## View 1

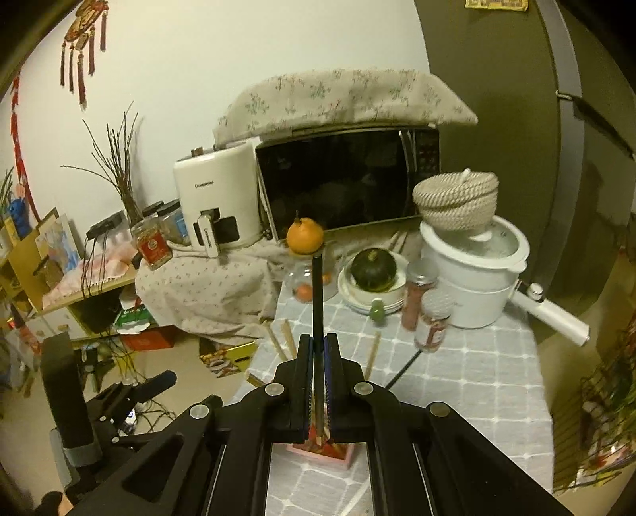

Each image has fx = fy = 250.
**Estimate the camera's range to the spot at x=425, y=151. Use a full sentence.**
By my estimate, the spot at x=425, y=151 is 493 millimeters from the camera.

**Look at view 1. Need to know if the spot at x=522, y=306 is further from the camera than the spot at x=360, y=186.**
no

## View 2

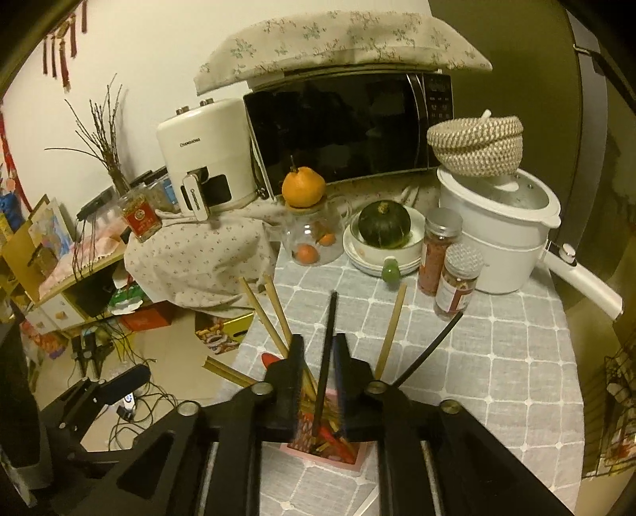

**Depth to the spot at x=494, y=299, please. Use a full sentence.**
In camera coordinates, the spot at x=494, y=299 has a depth of 354 millimeters.

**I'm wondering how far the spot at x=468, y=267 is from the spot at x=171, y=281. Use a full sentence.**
A straight line from the spot at x=171, y=281 to the spot at x=468, y=267 would be 699 millimeters long.

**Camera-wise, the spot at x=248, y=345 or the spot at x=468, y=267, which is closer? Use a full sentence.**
Checking the spot at x=248, y=345 against the spot at x=468, y=267, the one with less depth is the spot at x=468, y=267.

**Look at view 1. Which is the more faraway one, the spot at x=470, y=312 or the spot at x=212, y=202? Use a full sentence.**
Given the spot at x=470, y=312 and the spot at x=212, y=202, the farther one from the lens is the spot at x=212, y=202.

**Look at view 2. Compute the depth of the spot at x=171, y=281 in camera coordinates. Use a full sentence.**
The picture puts the spot at x=171, y=281 at a depth of 606 millimeters.

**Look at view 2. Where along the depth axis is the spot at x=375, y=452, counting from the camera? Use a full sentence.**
The camera sees the spot at x=375, y=452 at a depth of 242 millimeters.

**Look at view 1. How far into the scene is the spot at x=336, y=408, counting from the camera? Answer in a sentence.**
The camera's distance to the spot at x=336, y=408 comes out to 71 millimeters.

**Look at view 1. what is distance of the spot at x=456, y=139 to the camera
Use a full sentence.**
The range from the camera to the spot at x=456, y=139 is 628 millimeters.

